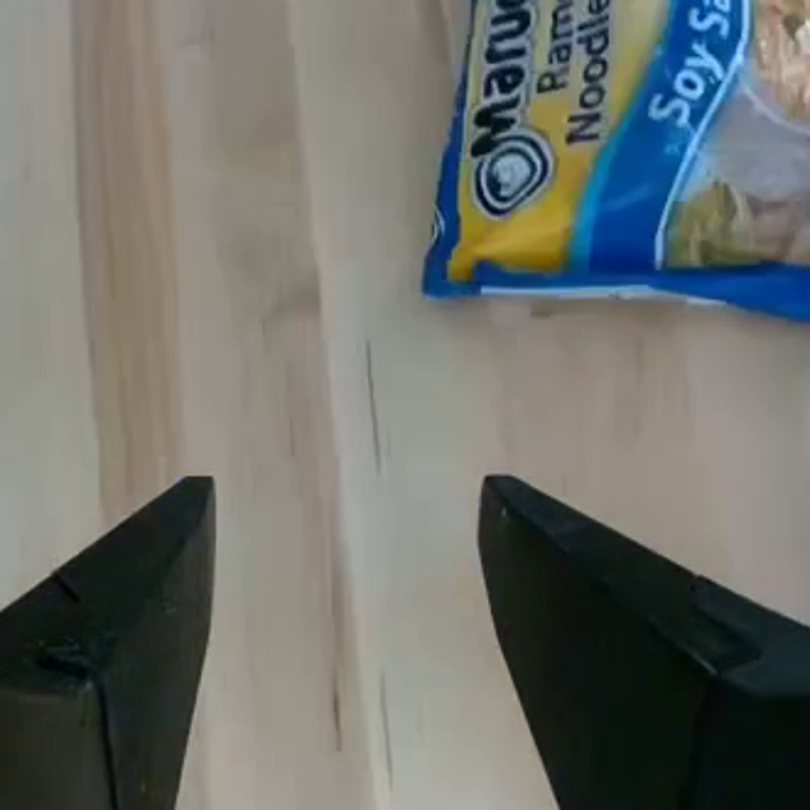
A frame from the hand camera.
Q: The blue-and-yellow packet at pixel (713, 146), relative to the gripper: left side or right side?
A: That's right.
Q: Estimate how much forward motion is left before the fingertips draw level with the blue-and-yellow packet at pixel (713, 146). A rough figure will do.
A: About 8 cm, forward only.
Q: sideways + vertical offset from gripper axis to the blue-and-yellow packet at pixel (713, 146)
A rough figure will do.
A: Move 8 cm to the right and 4 cm up.
